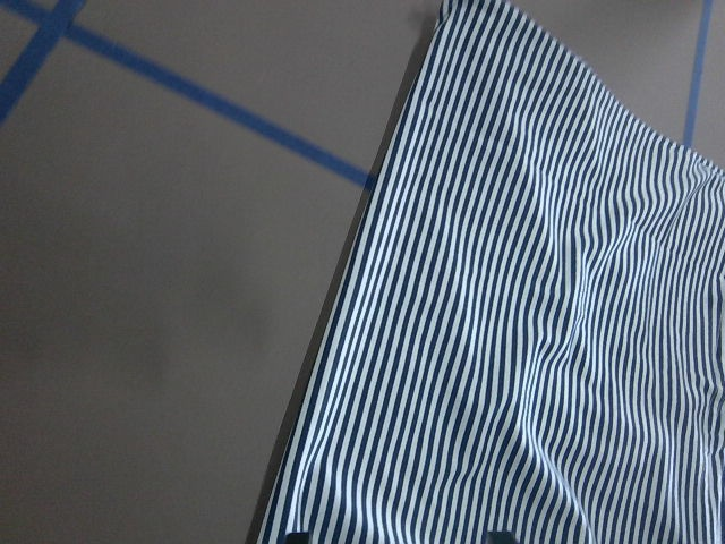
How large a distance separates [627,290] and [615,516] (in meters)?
0.143

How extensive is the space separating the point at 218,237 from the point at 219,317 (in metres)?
0.039

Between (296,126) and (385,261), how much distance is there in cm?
8.8

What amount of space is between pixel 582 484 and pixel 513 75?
0.257 meters

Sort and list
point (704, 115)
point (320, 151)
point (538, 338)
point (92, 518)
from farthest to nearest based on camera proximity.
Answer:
point (704, 115), point (538, 338), point (320, 151), point (92, 518)

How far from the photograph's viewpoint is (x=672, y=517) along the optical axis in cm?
33.3

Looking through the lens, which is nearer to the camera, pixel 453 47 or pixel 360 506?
pixel 360 506

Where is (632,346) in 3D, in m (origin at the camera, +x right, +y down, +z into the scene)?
(0.179, 0.047, 0.349)

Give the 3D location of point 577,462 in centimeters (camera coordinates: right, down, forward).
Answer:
(12.7, 11.2, 31.3)

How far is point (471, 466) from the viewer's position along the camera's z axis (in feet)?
0.939

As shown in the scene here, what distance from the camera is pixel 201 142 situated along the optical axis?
26.4 centimetres

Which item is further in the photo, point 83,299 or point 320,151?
point 320,151

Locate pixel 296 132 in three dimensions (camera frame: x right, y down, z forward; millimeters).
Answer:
(-36, -77, 285)

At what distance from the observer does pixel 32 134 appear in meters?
0.235

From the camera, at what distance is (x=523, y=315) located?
1.042ft

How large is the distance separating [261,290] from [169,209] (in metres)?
0.058

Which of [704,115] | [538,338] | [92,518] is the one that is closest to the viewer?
[92,518]

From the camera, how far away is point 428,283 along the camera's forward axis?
29.4 centimetres

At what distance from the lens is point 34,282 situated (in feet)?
0.740

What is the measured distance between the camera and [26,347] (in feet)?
0.724

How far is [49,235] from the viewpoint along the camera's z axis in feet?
0.758

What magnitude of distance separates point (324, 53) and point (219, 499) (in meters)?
0.239

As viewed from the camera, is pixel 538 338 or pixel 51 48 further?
pixel 538 338
